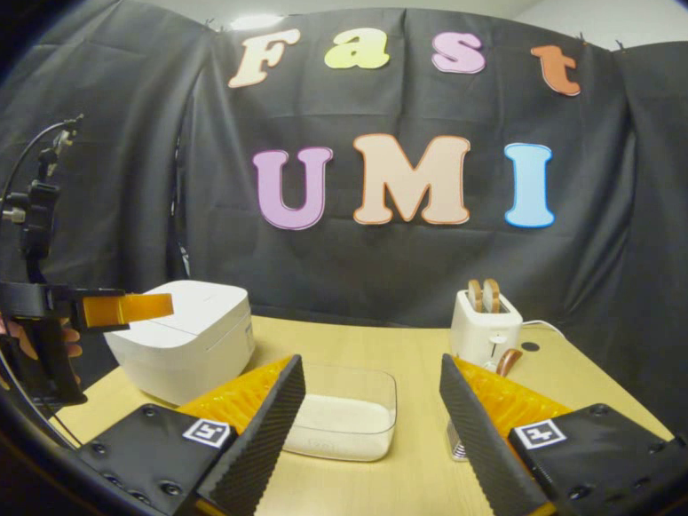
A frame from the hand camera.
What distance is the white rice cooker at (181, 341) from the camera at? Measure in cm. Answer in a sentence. The distance between the lens and the white rice cooker at (181, 341) is 35 cm.
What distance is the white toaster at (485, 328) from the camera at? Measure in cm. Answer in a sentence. The distance between the lens and the white toaster at (485, 328) is 50 cm.
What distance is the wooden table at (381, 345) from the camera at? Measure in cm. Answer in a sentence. The distance between the lens and the wooden table at (381, 345) is 71 cm.
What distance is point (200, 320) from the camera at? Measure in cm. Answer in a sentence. The distance between the lens and point (200, 320) is 42 cm.
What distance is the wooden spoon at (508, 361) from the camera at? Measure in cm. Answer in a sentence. The distance between the lens and the wooden spoon at (508, 361) is 35 cm.
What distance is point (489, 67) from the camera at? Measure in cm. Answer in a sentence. The distance between the lens and point (489, 67) is 67 cm.
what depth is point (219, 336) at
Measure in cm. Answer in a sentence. The camera is separated from point (219, 336) by 43 cm.
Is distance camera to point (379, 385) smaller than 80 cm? yes
